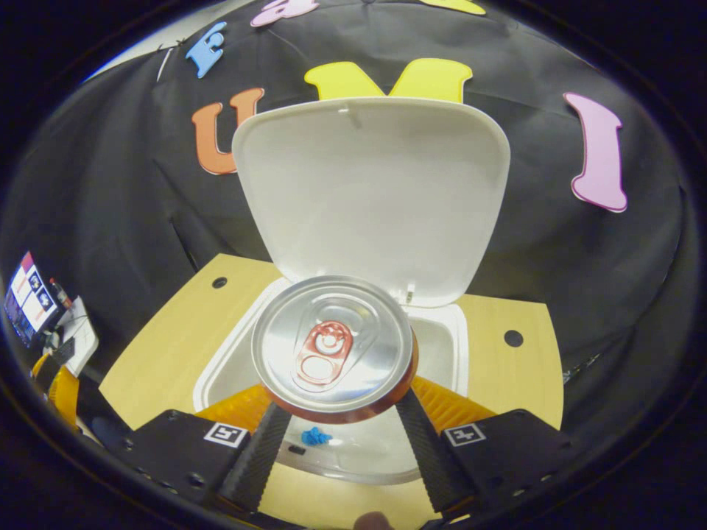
### Can the camera see the bin right now?
Yep

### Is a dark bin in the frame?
Nope

### At which pixel can you see the pop can, and how far away, in metres?
[333, 345], 0.088 meters

